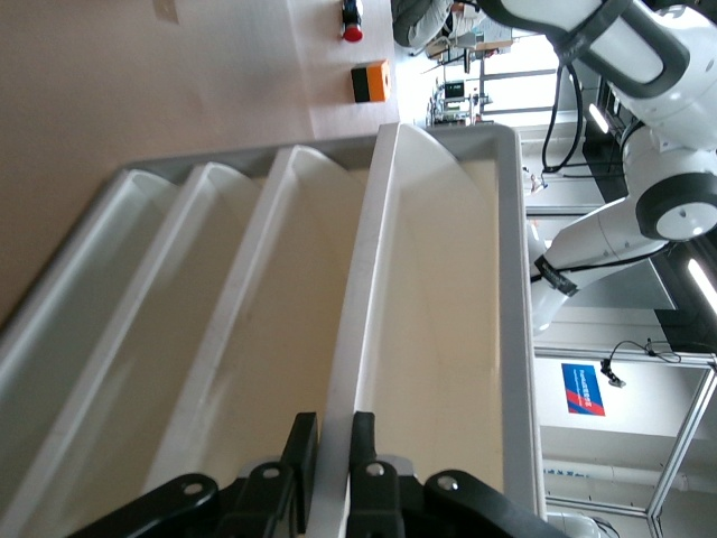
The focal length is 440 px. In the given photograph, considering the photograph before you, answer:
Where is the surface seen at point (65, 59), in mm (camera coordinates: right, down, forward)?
(-196, -142, 285)

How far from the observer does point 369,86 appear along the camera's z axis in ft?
2.938

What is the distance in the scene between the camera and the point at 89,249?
0.284m

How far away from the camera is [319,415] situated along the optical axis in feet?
0.830

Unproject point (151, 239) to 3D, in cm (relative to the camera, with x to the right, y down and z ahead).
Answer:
(-14.9, -2.4, 30.6)

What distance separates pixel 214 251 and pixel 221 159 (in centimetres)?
6.6

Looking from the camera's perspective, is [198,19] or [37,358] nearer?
[37,358]

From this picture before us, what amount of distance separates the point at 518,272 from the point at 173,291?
19.3cm

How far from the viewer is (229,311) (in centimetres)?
20.8

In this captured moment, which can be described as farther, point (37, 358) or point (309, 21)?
point (309, 21)

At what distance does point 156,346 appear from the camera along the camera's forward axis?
24.4 centimetres

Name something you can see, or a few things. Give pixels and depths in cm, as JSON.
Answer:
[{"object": "drawer", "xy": [436, 324], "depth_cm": 29.5}]

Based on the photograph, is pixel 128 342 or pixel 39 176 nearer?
pixel 128 342

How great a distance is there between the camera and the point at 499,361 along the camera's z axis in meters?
0.170

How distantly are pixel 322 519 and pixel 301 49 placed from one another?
0.667 metres

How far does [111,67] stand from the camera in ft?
1.048

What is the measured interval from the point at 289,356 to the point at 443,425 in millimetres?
125

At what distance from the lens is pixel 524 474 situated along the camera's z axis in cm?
14.3
